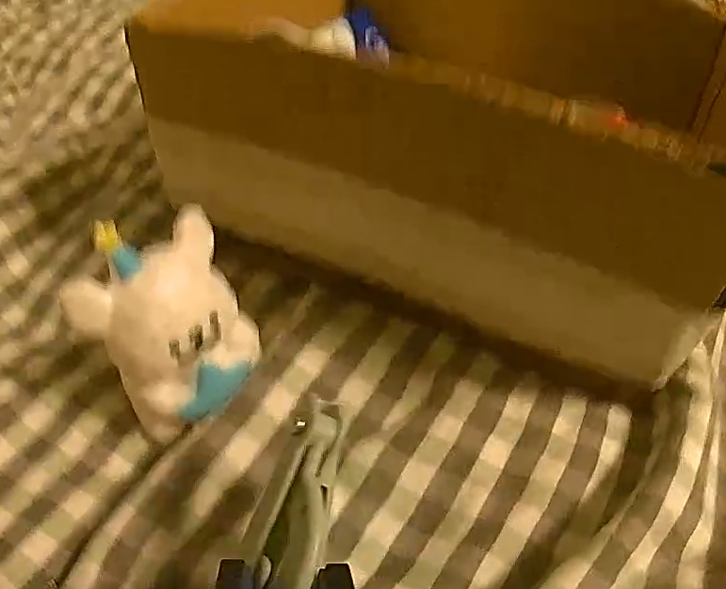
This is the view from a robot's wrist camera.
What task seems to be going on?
The gripper seems to be moving a plush toy into or out of a cardboard box.
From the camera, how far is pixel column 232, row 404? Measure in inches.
About 7.3in.
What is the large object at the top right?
an open cardboard box
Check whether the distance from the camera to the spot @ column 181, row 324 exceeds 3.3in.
Yes.
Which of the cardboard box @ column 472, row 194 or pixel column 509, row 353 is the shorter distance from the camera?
The cardboard box @ column 472, row 194.
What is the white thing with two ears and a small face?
a plush toy
